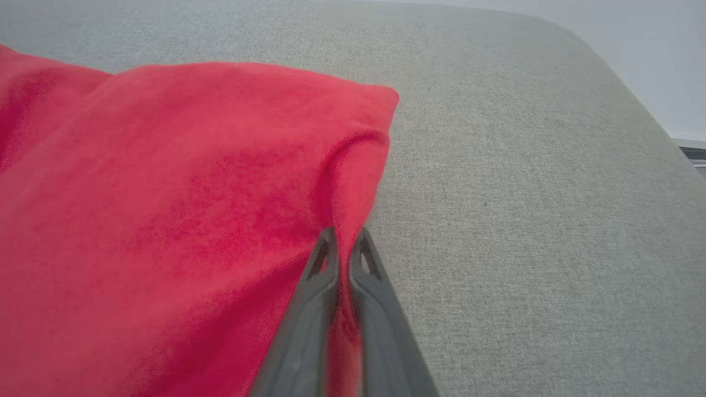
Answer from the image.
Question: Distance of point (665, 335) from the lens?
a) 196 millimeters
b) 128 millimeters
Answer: b)

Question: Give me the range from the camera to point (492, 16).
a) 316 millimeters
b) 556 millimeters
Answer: a)

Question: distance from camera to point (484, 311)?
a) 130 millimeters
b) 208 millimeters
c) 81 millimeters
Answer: a)

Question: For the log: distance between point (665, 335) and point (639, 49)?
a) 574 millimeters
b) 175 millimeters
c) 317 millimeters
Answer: a)

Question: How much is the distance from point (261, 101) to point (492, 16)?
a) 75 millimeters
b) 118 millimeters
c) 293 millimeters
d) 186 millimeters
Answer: c)

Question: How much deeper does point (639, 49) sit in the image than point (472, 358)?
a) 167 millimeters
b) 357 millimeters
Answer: b)

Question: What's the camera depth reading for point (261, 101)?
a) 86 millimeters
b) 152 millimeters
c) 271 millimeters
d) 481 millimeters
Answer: b)

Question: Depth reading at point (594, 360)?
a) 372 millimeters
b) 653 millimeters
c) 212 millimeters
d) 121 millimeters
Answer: d)

